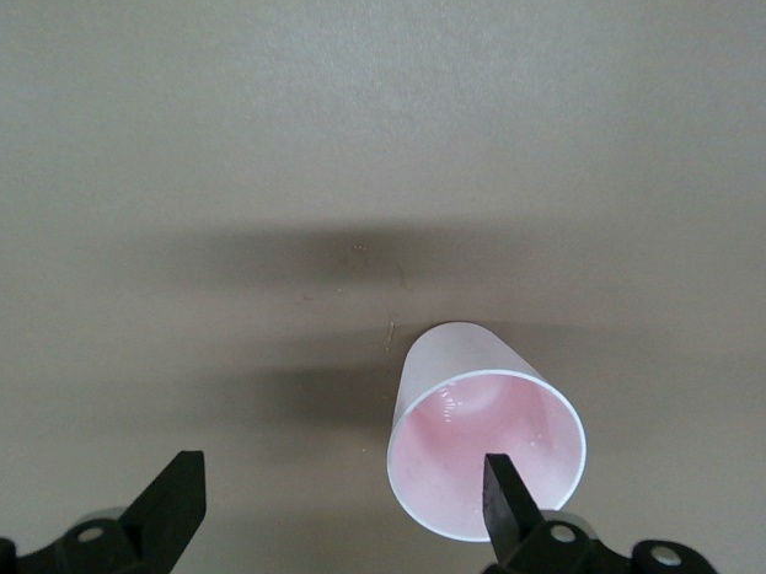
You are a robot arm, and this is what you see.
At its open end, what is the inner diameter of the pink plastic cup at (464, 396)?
Roughly 2.9 inches
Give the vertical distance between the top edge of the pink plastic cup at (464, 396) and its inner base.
Roughly 2.9 inches
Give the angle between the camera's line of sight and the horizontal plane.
Roughly 74 deg
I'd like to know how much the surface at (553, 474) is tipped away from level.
Roughly 84 deg
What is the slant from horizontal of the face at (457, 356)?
Roughly 84 deg
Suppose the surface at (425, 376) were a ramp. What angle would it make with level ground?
Roughly 85 deg
